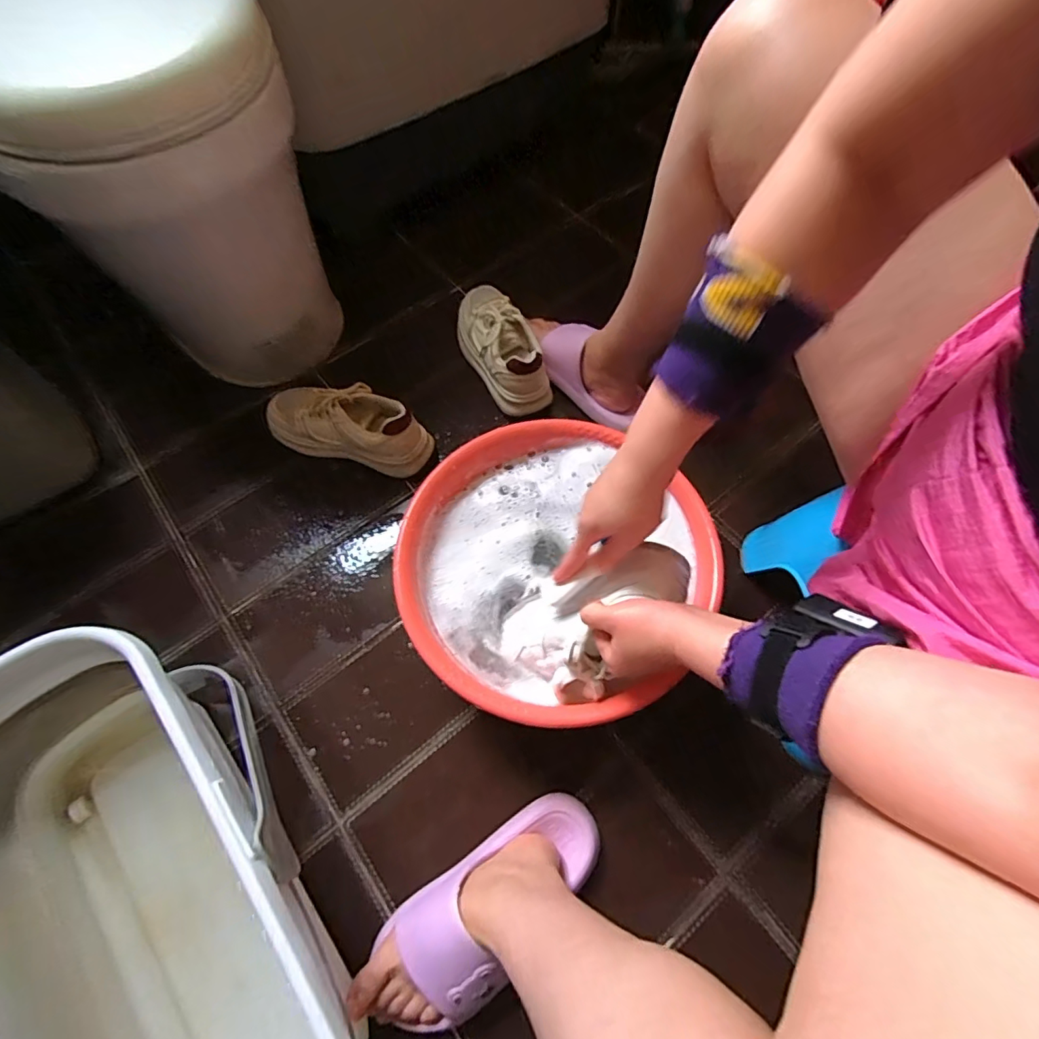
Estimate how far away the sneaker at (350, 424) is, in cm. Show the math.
Edges: (268, 402), (435, 445)
Real size across the view: about 25.1 cm
Size in the image = sqrt((435 - 268)^2 + (445 - 402)^2) = 172 px
Focal length: about 510 px
Depth = focal length * real size / size in the image = 510 * 25.1 / 172 = 74.4 cm
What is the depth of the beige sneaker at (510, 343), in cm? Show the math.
Edges: (466, 293), (544, 410)
Real size across the view: about 22.1 cm
Size in the image = sqrt((544 - 466)^2 + (410 - 293)^2) = 141 px
Depth = focal length * real size / size in the image = 510 * 22.1 / 141 = 79.9 cm
